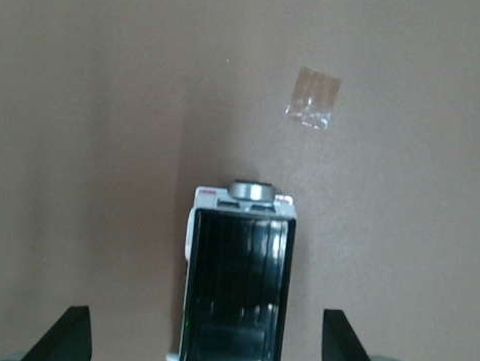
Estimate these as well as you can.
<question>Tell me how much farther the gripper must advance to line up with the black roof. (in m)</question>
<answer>The black roof: 0.006 m.</answer>
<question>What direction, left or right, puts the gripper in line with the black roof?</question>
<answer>right</answer>
